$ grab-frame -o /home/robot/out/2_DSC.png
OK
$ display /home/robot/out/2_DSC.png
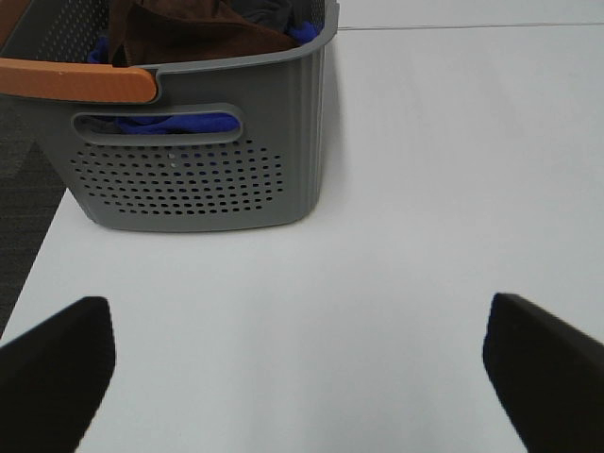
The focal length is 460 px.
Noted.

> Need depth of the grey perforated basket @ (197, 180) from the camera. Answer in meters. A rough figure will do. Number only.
0.39
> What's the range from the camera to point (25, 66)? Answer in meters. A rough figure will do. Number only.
0.30
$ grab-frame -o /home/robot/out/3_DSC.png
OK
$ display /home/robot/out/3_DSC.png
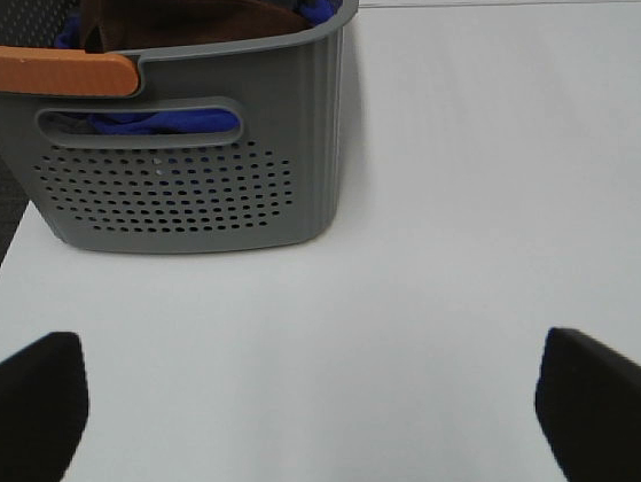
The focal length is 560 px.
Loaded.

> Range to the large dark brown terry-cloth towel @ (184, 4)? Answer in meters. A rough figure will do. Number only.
0.46
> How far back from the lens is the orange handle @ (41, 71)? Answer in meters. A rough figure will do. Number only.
0.30
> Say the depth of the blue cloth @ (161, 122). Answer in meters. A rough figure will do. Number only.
0.39
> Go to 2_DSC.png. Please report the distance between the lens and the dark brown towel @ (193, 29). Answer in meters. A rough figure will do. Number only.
0.47
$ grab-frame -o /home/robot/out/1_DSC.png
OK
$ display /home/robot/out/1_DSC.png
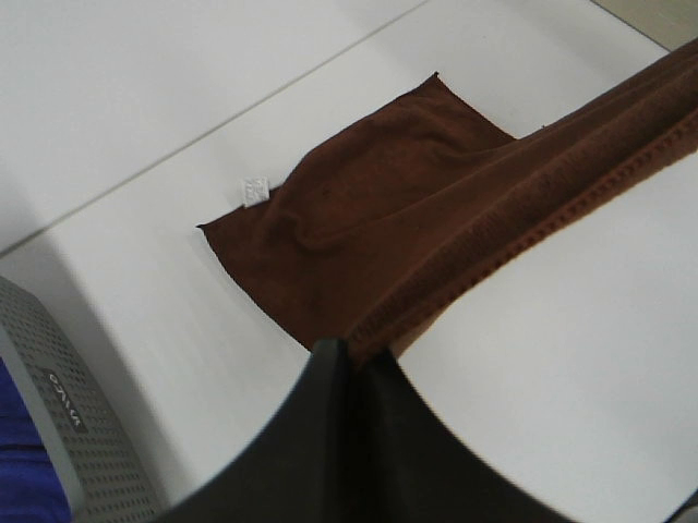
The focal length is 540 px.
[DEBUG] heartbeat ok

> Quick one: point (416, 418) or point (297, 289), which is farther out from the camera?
point (297, 289)
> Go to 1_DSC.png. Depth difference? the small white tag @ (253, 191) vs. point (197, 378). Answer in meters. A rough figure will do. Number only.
0.07
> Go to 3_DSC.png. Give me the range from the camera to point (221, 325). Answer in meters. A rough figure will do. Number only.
0.42
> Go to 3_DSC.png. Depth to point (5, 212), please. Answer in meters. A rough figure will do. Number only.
1.51
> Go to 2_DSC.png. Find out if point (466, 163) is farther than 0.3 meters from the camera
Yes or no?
yes
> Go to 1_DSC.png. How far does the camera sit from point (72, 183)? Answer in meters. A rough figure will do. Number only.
0.55
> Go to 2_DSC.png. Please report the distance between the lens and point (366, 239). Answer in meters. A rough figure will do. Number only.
0.45
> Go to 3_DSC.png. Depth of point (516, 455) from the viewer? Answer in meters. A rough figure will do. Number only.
0.36
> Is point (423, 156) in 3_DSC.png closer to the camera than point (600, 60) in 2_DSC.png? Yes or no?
yes
